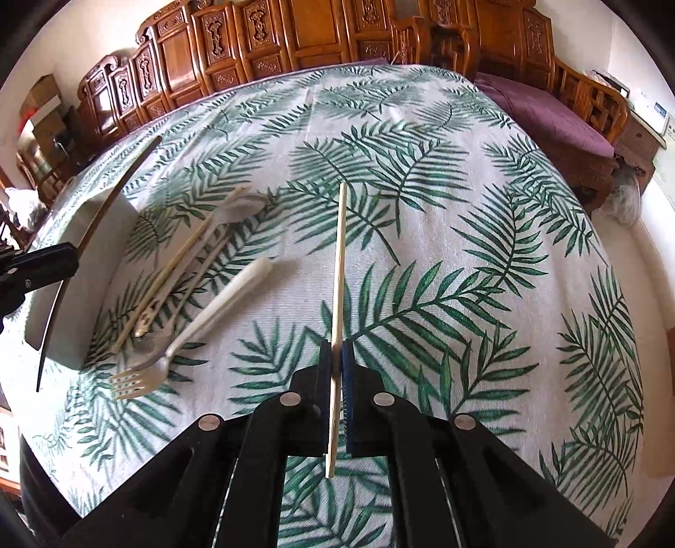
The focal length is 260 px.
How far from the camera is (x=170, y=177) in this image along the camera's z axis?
10.83 inches

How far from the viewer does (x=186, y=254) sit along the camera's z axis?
0.20m

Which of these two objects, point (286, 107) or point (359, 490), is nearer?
point (359, 490)

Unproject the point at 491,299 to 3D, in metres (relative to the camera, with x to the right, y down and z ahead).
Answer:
(0.097, 0.009, 0.141)

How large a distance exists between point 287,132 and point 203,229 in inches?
6.51

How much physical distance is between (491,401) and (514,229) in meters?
0.13

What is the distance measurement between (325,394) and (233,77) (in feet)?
4.48

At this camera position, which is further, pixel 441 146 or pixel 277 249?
pixel 441 146

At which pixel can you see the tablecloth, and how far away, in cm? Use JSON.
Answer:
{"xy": [485, 211], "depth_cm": 17.6}

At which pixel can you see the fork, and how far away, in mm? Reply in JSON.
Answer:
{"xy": [139, 377], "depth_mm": 143}

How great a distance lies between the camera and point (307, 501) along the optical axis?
0.326 feet

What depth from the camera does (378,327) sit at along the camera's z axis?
0.472ft

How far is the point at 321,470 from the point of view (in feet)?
0.35

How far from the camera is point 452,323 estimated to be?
0.14 m

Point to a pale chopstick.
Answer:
[340,253]

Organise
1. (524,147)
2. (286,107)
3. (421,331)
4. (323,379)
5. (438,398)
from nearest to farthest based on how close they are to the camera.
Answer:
(323,379) → (438,398) → (421,331) → (524,147) → (286,107)

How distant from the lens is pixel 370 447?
0.219ft

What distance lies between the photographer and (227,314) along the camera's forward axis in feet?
0.53

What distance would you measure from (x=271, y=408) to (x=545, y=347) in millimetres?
157

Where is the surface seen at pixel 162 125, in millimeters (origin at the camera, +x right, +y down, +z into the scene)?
(-434, -399, 450)
